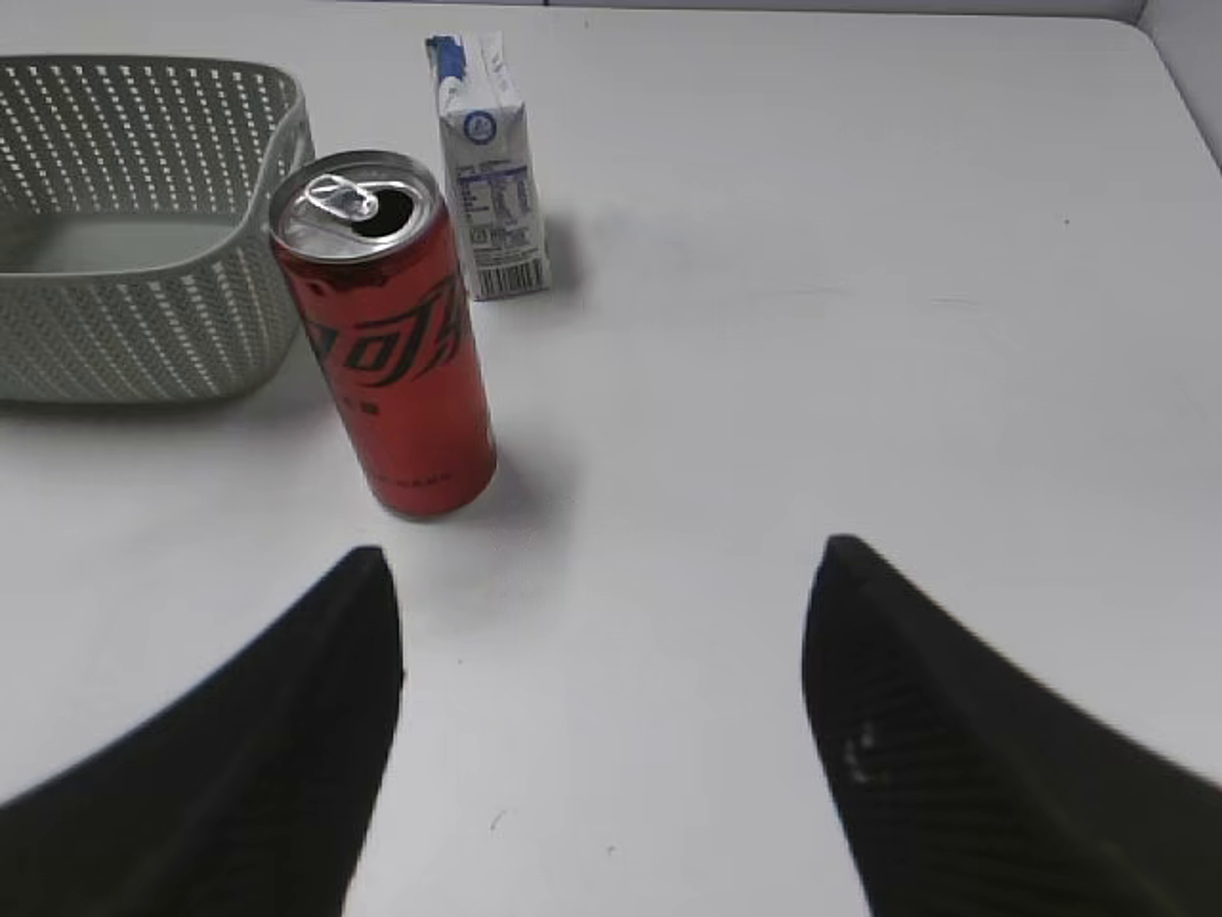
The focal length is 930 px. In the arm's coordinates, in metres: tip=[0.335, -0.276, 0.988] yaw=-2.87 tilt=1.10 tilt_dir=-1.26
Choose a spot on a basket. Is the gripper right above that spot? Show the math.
Basket: pixel (153, 306)
Where the gripper would land: below the image
Offset right in the image ≈ -0.177 m
Offset up in the image ≈ 0.207 m
Image right, in the arm's axes = (cos(yaw), sin(yaw)) = (cos(-2.87), sin(-2.87)) = (-0.963, -0.268)
Image up, in the arm's axes = (-sin(yaw), cos(yaw)) = (0.268, -0.963)
Move = offset right * image right + offset up * image up = -0.177 * (-0.963, -0.268) + 0.207 * (0.268, -0.963) = (0.226, -0.152) m
Goal = tip + move = (0.335, -0.276) + (0.226, -0.152) = (0.561, -0.428) m
Length of the move = sqrt(0.226^2 + (-0.152)^2) = 0.272 m
Lined up (within 0.02 m)? 0.272 >= 0.02, so no
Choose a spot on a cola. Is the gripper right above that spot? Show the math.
Cola: pixel (390, 354)
Where the gripper would land: below the image
Offset right in the image ≈ -0.076 m
Offset up in the image ≈ 0.156 m
Image right, in the arm's axes = (cos(yaw), sin(yaw)) = (cos(-2.87), sin(-2.87)) = (-0.963, -0.268)
Image up, in the arm's axes = (-sin(yaw), cos(yaw)) = (0.268, -0.963)
Move = offset right * image right + offset up * image up = -0.076 * (-0.963, -0.268) + 0.156 * (0.268, -0.963) = (0.115, -0.130) m
Goal = tip + move = (0.335, -0.276) + (0.115, -0.130) = (0.450, -0.406) m
Length of the move = sqrt(0.115^2 + (-0.130)^2) = 0.174 m
Lined up (within 0.02 m)? 0.174 >= 0.02, so no
